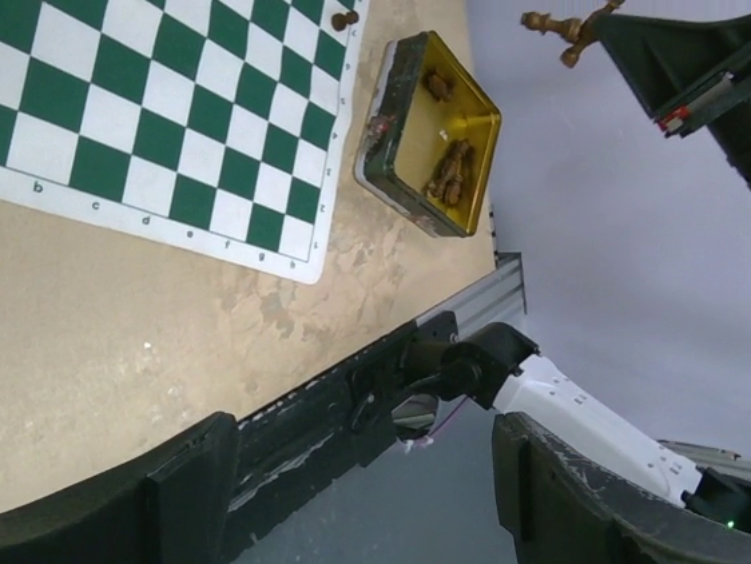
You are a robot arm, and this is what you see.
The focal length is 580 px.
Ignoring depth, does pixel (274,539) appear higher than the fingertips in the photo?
no
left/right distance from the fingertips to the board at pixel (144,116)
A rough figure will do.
184 mm to the left
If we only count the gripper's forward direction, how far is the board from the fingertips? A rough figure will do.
319 mm
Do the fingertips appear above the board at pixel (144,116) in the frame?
no
